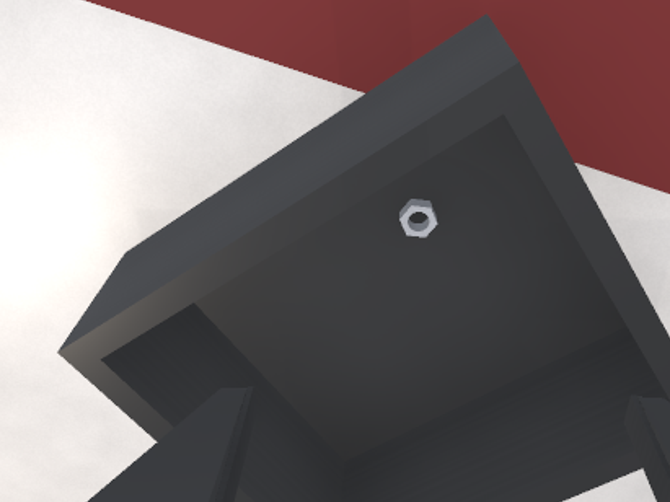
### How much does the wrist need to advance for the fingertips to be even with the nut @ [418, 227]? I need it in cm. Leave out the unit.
9.2

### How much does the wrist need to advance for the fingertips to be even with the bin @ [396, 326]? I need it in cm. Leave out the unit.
9.4

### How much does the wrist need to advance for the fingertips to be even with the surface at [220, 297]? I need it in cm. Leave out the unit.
9.4

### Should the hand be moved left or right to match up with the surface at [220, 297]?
left

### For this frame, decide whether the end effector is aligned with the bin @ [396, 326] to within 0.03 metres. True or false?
False

